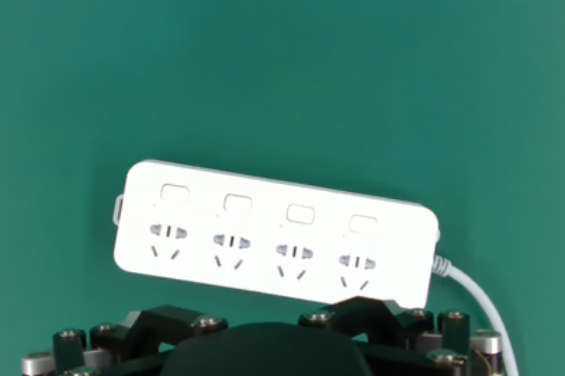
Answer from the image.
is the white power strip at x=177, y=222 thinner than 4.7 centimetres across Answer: No.
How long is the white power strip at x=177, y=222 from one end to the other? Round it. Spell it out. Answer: Twenty-one centimetres.
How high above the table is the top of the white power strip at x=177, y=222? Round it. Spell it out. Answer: Three centimetres.
